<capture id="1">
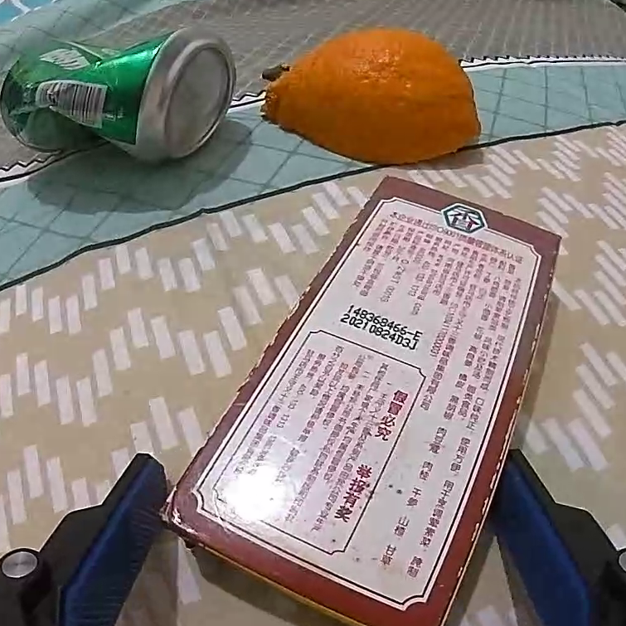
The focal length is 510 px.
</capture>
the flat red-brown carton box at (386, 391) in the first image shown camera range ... 10.9 cm
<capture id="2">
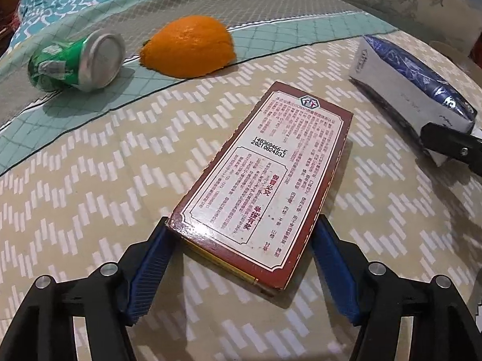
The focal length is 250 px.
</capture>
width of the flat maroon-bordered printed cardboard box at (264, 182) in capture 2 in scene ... 5.7 cm
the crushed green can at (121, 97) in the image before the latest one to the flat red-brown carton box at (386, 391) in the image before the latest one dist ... 13.8 cm
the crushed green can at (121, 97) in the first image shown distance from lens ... 15.6 cm
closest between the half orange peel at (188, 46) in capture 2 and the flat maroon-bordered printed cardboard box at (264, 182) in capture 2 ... the flat maroon-bordered printed cardboard box
